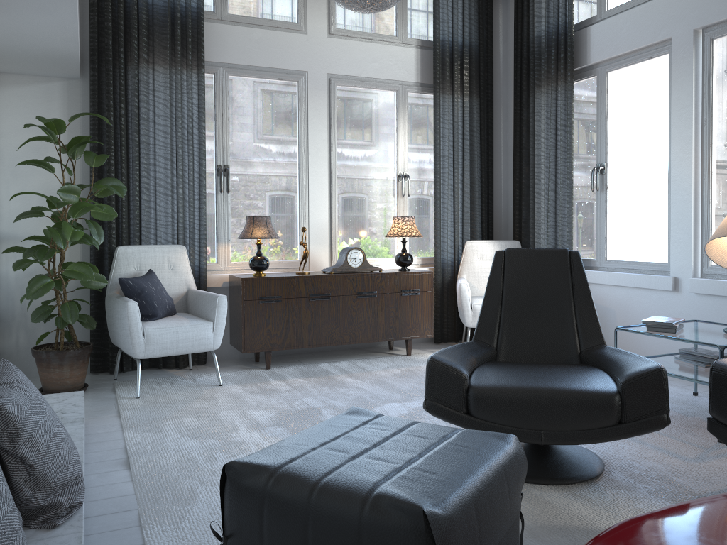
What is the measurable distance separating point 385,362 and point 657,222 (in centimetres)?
201

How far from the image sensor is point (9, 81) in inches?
153

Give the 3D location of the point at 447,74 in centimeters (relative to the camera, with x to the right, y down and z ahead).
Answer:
(66, -136, 496)

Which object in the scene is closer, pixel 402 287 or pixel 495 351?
pixel 495 351

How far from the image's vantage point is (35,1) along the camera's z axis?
8.79ft

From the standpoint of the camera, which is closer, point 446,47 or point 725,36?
point 725,36

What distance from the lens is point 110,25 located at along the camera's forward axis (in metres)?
3.97

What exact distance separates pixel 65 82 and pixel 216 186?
1142mm

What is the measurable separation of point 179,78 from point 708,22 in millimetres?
3251

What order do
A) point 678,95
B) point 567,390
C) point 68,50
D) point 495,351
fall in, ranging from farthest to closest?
1. point 678,95
2. point 68,50
3. point 495,351
4. point 567,390

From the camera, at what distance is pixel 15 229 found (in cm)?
391

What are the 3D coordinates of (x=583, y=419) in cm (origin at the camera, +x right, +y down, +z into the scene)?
(74, 58, 211)

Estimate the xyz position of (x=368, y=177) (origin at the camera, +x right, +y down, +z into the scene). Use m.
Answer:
(0.04, -0.54, 4.89)

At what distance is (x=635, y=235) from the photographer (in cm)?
423

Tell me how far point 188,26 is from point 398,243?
218 cm

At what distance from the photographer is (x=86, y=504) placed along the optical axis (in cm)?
209

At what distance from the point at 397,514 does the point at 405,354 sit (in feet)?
11.2

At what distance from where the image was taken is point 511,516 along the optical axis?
4.88 ft

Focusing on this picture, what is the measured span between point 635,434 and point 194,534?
144 centimetres

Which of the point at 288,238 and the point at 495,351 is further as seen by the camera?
the point at 288,238

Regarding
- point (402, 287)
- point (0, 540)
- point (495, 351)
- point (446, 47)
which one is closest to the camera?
point (0, 540)

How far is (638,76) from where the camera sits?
4.18 meters

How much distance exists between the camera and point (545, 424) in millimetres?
2143
